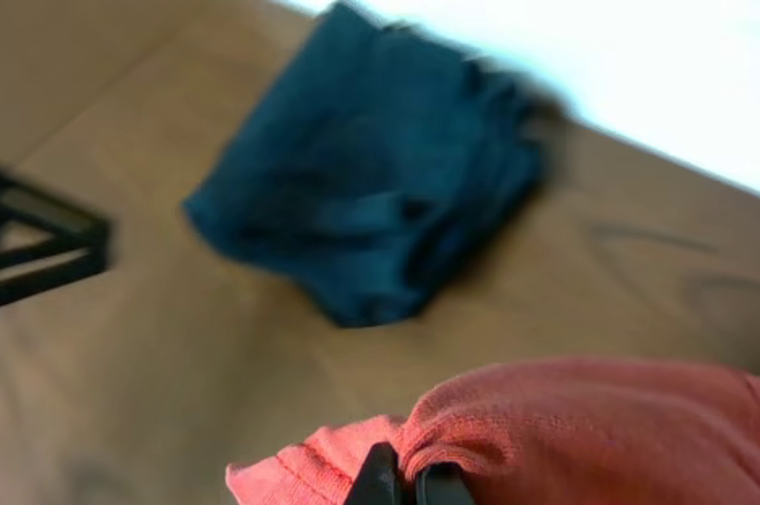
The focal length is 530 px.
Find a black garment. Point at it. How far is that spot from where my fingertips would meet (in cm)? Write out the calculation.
Where the fingertips would meet: at (402, 481), depth ≈ 9.5 cm
Black garment: at (373, 175), depth ≈ 43.8 cm
Ahead = object depth - fingertip depth = 43.8 - 9.5 = 34.3 cm
Right of the fingertips ≈ -2.5 cm
Down from the fingertips ≈ -12.9 cm
Straight-line distance = sqrt(ahead^2 + right^2 + down^2) = sqrt(34.3^2 + (-2.5)^2 + (-12.9)^2) = 36.7 cm
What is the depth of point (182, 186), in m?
0.64
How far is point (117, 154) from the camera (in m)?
0.70
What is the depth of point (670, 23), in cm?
38.1
